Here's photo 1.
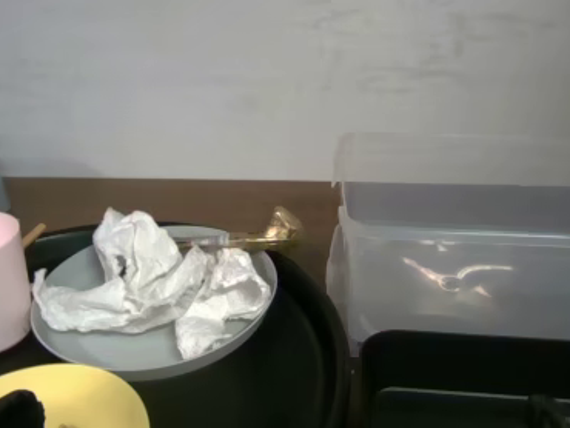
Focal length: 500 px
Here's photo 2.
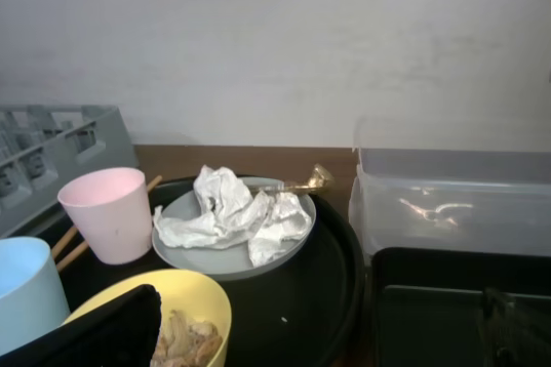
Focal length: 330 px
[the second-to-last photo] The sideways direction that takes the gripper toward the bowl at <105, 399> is left.
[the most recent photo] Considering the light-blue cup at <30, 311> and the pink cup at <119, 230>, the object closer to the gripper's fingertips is the light-blue cup.
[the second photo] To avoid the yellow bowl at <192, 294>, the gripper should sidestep right.
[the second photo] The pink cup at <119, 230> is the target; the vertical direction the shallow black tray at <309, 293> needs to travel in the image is up.
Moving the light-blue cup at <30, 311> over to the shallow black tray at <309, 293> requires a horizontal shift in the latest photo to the right.
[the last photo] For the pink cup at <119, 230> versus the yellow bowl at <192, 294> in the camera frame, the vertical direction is up.
